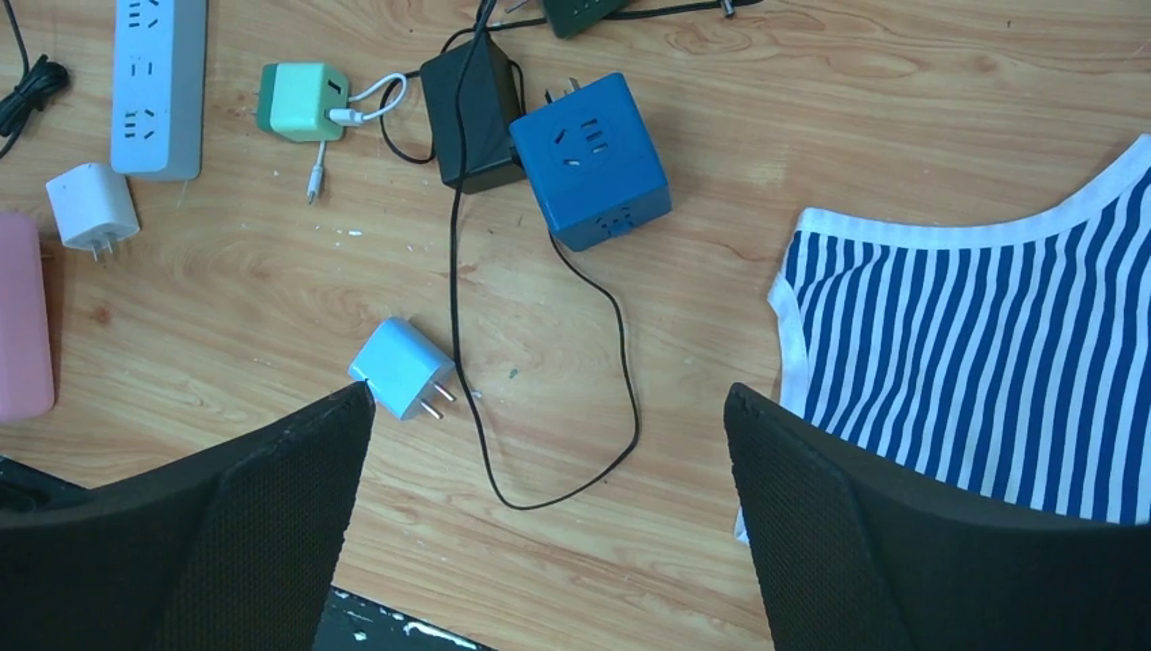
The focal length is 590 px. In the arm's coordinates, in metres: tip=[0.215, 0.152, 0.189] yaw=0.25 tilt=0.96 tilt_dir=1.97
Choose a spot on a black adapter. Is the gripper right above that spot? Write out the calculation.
Black adapter: pixel (471, 113)
Where the gripper would land: (628, 382)
Gap right in the image: about -0.077 m
Gap up in the image: about 0.143 m
Image right, in the arm's axes = (cos(yaw), sin(yaw)) = (cos(0.25), sin(0.25)) = (0.969, 0.247)
Image up, in the arm's axes = (-sin(yaw), cos(yaw)) = (-0.247, 0.969)
Move = gap right * image right + gap up * image up = -0.077 * (0.969, 0.247) + 0.143 * (-0.247, 0.969) = (-0.110, 0.120) m
Goal = tip + move = (0.215, 0.152) + (-0.110, 0.120) = (0.105, 0.272) m
Distance to move = sqrt((-0.110)^2 + 0.120^2) = 0.163 m
Lined up (within 0.02 m)? 0.163 >= 0.02, so no
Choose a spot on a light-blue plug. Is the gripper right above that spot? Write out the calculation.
Light-blue plug: pixel (401, 369)
Where the gripper would land: (628, 382)
Gap right in the image: about -0.120 m
Gap up in the image: about 0.007 m
Image right, in the arm's axes = (cos(yaw), sin(yaw)) = (cos(0.25), sin(0.25)) = (0.969, 0.247)
Image up, in the arm's axes = (-sin(yaw), cos(yaw)) = (-0.247, 0.969)
Move = gap right * image right + gap up * image up = -0.120 * (0.969, 0.247) + 0.007 * (-0.247, 0.969) = (-0.118, -0.023) m
Goal = tip + move = (0.215, 0.152) + (-0.118, -0.023) = (0.097, 0.129) m
Distance to move = sqrt((-0.118)^2 + (-0.023)^2) = 0.120 m
Lined up (within 0.02 m)? 0.120 >= 0.02, so no
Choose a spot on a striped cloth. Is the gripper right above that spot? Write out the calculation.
Striped cloth: pixel (1005, 353)
Where the gripper would land: (628, 382)
Gap right in the image: about 0.181 m
Gap up in the image: about 0.015 m
Image right, in the arm's axes = (cos(yaw), sin(yaw)) = (cos(0.25), sin(0.25)) = (0.969, 0.247)
Image up, in the arm's axes = (-sin(yaw), cos(yaw)) = (-0.247, 0.969)
Move = gap right * image right + gap up * image up = 0.181 * (0.969, 0.247) + 0.015 * (-0.247, 0.969) = (0.172, 0.059) m
Goal = tip + move = (0.215, 0.152) + (0.172, 0.059) = (0.387, 0.211) m
Distance to move = sqrt(0.172^2 + 0.059^2) = 0.182 m
Lined up (within 0.02 m)? 0.182 >= 0.02, so no
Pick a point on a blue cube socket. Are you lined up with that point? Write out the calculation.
Blue cube socket: pixel (592, 160)
Where the gripper would land: (628, 382)
Gap right in the image: about -0.008 m
Gap up in the image: about 0.103 m
Image right, in the arm's axes = (cos(yaw), sin(yaw)) = (cos(0.25), sin(0.25)) = (0.969, 0.247)
Image up, in the arm's axes = (-sin(yaw), cos(yaw)) = (-0.247, 0.969)
Move = gap right * image right + gap up * image up = -0.008 * (0.969, 0.247) + 0.103 * (-0.247, 0.969) = (-0.033, 0.098) m
Goal = tip + move = (0.215, 0.152) + (-0.033, 0.098) = (0.182, 0.250) m
Distance to move = sqrt((-0.033)^2 + 0.098^2) = 0.103 m
Lined up (within 0.02 m)? 0.103 >= 0.02, so no
